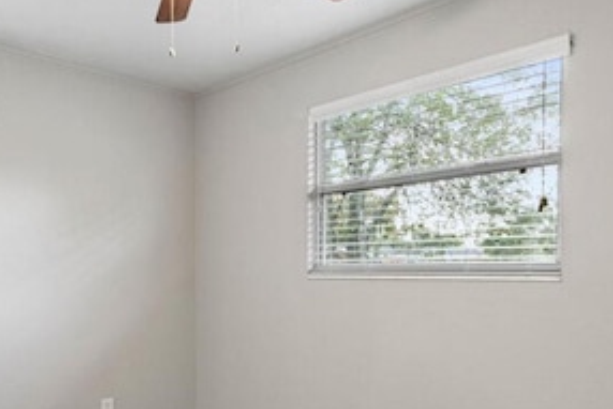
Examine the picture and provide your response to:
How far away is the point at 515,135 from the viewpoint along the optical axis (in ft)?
9.28

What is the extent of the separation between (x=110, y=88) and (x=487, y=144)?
92.3 inches

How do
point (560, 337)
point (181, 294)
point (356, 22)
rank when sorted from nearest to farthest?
point (560, 337) < point (356, 22) < point (181, 294)

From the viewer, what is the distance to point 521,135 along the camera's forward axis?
2810mm

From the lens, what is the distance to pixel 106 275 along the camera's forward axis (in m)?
3.70

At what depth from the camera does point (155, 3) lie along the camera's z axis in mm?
2958

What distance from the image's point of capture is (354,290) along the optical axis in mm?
3295

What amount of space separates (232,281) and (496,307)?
5.97 ft

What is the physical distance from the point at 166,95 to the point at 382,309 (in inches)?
85.7

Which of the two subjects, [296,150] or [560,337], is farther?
[296,150]

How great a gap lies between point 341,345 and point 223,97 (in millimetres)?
1914

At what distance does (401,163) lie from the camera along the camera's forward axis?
3230 mm

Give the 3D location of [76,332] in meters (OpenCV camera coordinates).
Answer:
(-1.44, 0.80, 3.51)

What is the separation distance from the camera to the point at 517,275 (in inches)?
107

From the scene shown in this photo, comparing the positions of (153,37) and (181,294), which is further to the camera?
(181,294)

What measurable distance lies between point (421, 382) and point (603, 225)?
1.08 metres

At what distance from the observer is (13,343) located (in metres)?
3.20

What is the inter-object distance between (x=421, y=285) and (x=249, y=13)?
160 centimetres

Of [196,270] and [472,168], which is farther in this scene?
[196,270]

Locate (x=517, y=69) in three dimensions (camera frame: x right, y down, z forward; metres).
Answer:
(0.89, -0.57, 2.85)

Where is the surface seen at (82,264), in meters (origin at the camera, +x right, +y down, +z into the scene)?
(-1.41, 0.38, 3.59)

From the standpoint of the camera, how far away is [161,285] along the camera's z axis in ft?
13.3

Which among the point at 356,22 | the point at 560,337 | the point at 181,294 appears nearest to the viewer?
the point at 560,337
